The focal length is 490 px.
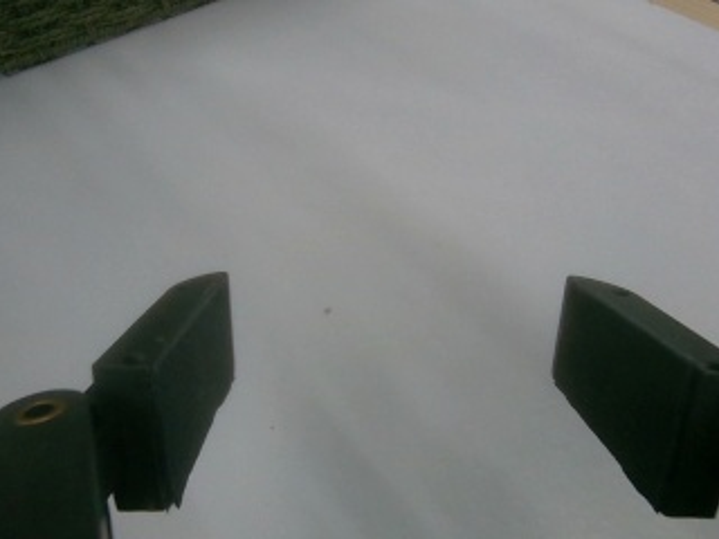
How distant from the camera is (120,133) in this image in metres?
0.266

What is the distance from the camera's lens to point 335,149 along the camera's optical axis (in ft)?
0.874

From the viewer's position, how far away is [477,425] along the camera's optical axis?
0.182 meters

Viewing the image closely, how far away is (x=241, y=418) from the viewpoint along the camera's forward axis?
17.9 cm

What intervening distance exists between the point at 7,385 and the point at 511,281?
209 mm

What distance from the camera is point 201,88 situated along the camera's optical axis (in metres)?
0.293

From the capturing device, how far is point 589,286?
93 mm

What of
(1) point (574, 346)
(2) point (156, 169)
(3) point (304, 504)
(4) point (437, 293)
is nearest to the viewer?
(1) point (574, 346)

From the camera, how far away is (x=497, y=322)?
208 millimetres

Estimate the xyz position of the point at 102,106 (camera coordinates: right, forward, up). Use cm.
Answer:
(-14.9, 27.9, 9.5)

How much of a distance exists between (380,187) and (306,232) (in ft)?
0.155

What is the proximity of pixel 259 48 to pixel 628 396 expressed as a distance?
0.312m

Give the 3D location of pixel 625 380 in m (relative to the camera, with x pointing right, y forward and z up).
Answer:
(0.044, 0.081, -0.018)

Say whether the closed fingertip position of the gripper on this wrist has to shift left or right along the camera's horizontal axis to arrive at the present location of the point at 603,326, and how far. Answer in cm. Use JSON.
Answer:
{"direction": "right", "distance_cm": 3.6}

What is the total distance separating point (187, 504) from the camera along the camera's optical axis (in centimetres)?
16.2

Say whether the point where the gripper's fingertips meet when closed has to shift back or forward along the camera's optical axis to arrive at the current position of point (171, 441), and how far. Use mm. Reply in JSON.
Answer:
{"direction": "back", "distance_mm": 43}

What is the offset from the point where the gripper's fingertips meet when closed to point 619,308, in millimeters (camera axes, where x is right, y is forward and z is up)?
(37, -29, 0)

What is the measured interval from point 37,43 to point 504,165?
0.287m

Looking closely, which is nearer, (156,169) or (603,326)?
(603,326)

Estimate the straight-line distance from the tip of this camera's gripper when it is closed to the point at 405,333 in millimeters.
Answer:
94

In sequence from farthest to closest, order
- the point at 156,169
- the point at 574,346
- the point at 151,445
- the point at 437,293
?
the point at 156,169 > the point at 437,293 > the point at 574,346 > the point at 151,445

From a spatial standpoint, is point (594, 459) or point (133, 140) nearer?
point (594, 459)

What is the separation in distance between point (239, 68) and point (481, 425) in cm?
25.3

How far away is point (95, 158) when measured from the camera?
0.255 m

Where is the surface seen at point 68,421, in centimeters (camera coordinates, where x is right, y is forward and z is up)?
(-3.7, 6.2, -2.0)

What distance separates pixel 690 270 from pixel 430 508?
0.543ft

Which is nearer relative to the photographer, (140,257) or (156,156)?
(140,257)
